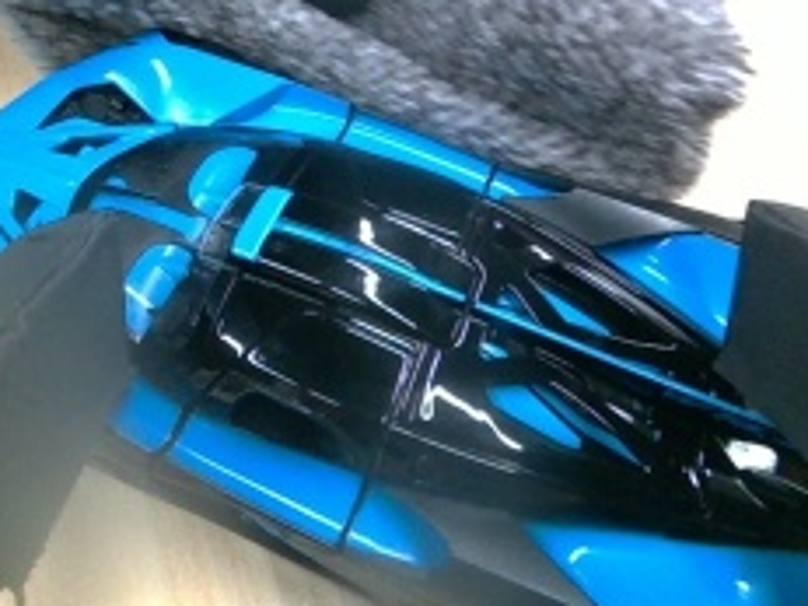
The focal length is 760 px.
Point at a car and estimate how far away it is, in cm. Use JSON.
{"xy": [424, 397], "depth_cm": 8.3}
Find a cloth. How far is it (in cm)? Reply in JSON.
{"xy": [543, 43], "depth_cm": 11.1}
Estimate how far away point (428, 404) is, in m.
0.083
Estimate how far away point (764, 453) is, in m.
0.080
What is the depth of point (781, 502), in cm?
7.7
